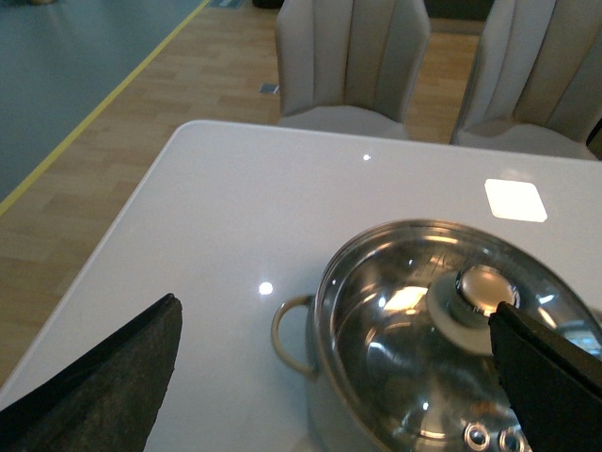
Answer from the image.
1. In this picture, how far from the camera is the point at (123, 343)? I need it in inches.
~3.1 in
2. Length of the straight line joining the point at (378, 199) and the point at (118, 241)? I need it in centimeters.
~41.9 cm
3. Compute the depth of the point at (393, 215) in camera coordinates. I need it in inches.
~24.0 in
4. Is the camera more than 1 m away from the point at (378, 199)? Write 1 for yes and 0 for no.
0
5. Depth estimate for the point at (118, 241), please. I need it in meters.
~0.562 m
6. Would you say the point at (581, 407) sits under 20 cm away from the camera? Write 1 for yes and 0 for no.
1
